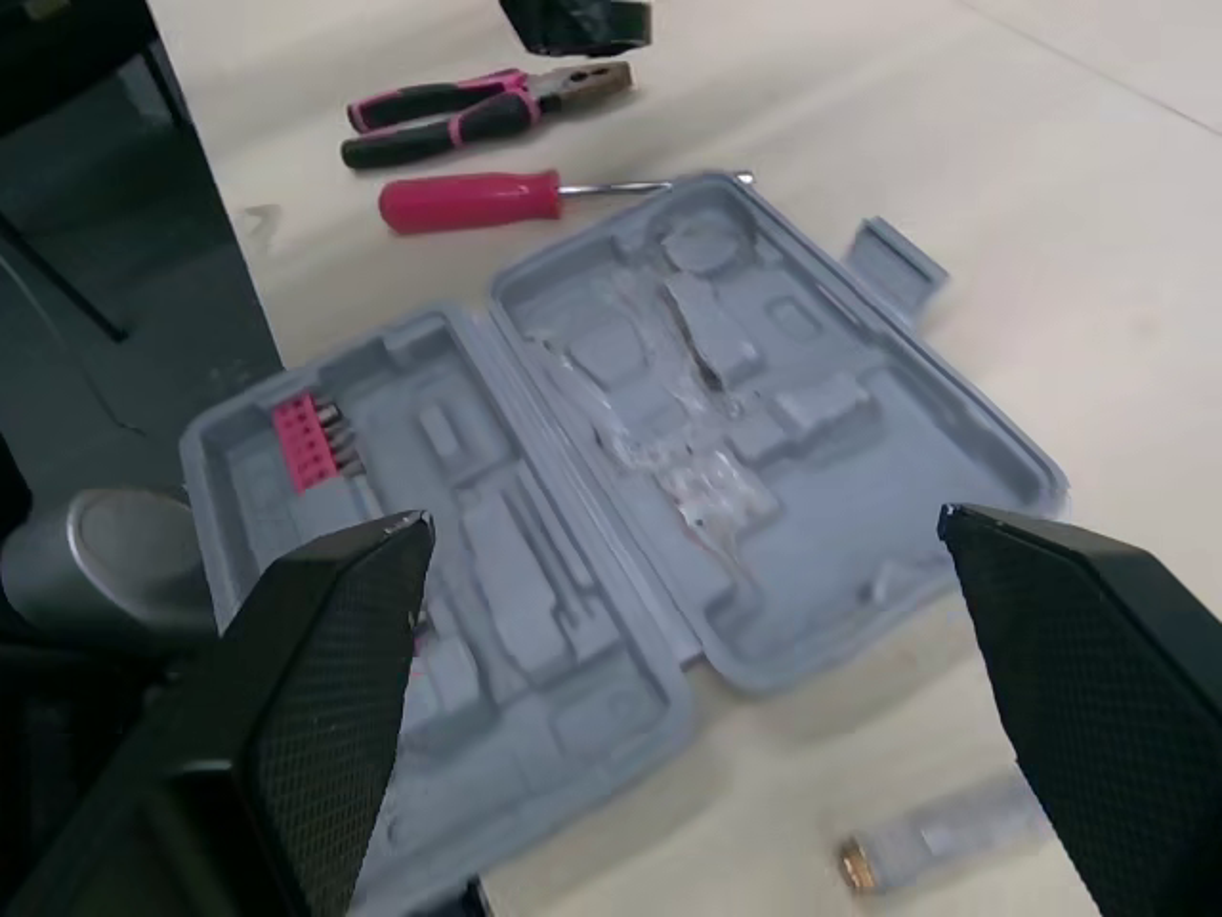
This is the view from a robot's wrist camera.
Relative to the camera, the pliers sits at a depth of 37.7 centimeters.
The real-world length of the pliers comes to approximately 15.7 centimeters.
